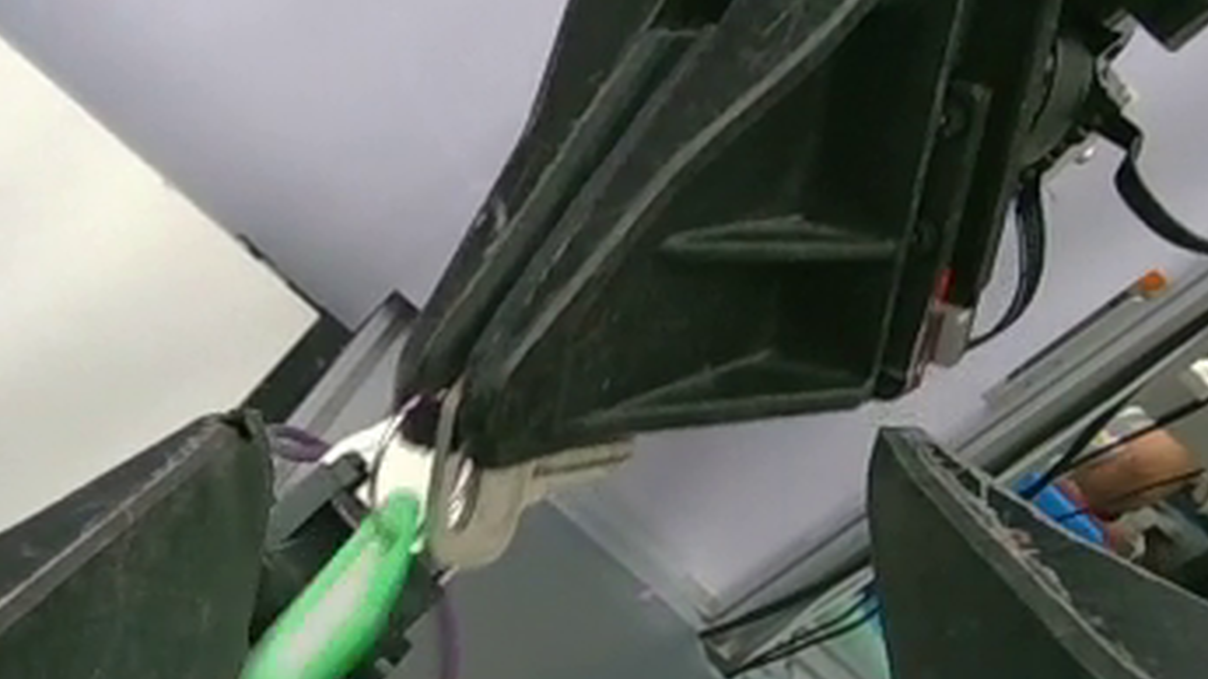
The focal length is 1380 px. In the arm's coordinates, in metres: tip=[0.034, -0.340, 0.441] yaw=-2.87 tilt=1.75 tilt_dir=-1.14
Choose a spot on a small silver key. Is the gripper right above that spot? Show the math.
Small silver key: pixel (488, 512)
Where the gripper would land: (474, 523)
Offset right in the picture ≈ 0.004 m
Offset up in the picture ≈ 0.006 m
Picture right, in the arm's axes = (cos(yaw), sin(yaw)) = (cos(-2.87), sin(-2.87)) = (-0.963, -0.268)
Picture up, in the arm's axes = (-sin(yaw), cos(yaw)) = (0.268, -0.963)
Move = offset right × picture right + offset up × picture up = 0.004 × (-0.963, -0.268) + 0.006 × (0.268, -0.963) = (-0.002, -0.007) m
New position = tip + move = (0.034, -0.340) + (-0.002, -0.007) = (0.032, -0.347) m
Distance to move = √((-0.002)² + (-0.007)²) = 0.007 m
Lined up (within 0.02 m)? 0.007 < 0.02, so yes
